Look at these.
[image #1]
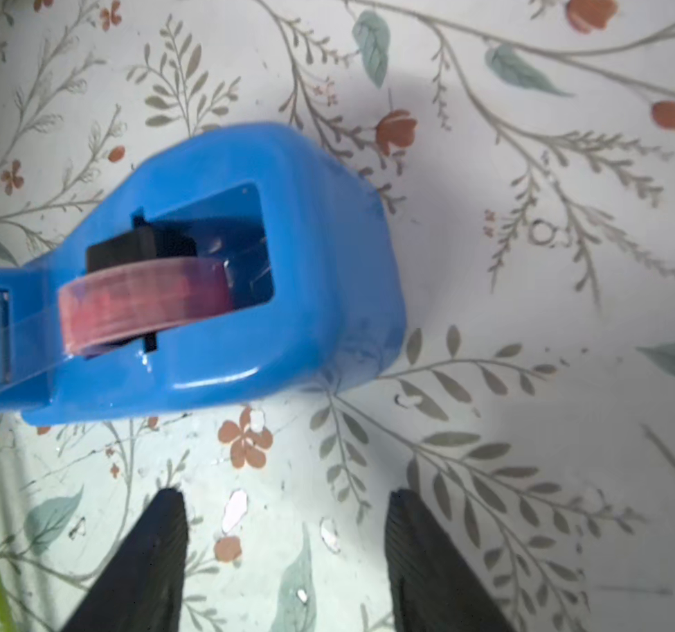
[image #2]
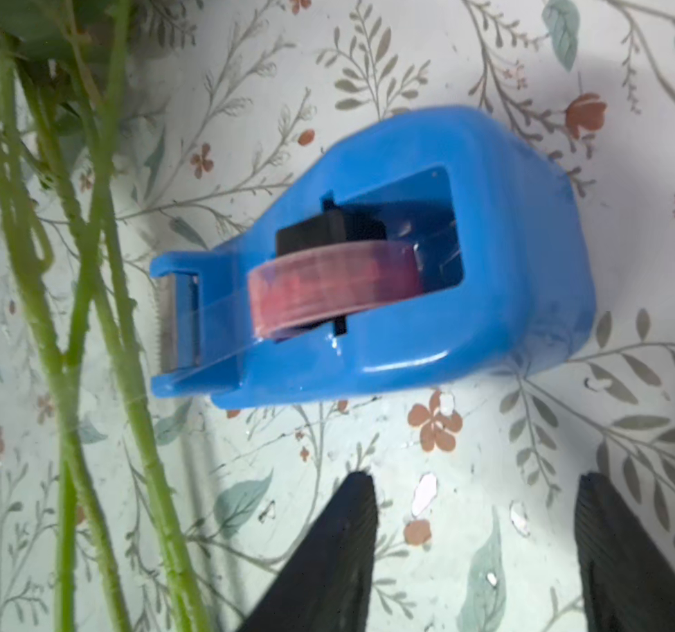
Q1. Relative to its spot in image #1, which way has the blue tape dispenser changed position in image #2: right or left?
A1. Right.

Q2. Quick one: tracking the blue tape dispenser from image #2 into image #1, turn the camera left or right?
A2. Left.

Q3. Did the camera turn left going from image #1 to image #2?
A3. Yes.

